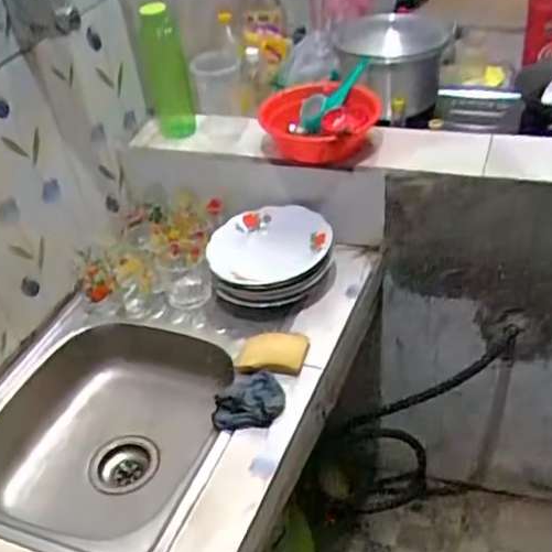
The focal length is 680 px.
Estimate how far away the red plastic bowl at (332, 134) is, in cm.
119.4
